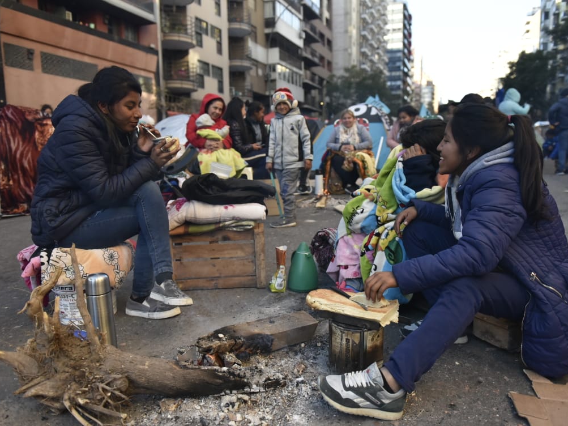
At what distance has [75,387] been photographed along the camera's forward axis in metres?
1.83

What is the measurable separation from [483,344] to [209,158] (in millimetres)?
4046

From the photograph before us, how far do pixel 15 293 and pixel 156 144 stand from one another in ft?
6.32

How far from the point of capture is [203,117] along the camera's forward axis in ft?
18.9

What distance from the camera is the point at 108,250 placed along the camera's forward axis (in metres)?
2.86

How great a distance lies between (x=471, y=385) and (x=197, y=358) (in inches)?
54.2

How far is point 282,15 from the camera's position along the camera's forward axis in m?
40.1

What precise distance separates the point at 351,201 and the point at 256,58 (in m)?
37.3

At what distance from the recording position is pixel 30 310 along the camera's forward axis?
6.46 feet

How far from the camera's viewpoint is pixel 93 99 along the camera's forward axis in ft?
9.21

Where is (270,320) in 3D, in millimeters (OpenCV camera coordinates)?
(-82, 652, 2619)

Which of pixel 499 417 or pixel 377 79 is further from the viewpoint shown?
pixel 377 79

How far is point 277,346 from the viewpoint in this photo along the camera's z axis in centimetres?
248

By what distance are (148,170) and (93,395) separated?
1.49 meters

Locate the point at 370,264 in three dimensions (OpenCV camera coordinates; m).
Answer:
(0.60, 0.36, 2.99)

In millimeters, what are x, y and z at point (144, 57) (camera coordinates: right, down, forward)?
(-7570, -8458, 23583)

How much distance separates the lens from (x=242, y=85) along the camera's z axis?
35797 mm

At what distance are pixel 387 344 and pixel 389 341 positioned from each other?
40 mm

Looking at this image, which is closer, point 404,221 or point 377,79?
point 404,221

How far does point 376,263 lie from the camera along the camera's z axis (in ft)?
9.48

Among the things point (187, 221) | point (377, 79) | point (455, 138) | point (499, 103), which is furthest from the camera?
point (377, 79)

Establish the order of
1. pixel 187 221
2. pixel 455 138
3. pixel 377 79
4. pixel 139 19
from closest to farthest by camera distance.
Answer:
pixel 455 138, pixel 187 221, pixel 139 19, pixel 377 79

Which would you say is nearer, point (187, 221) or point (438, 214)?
point (438, 214)
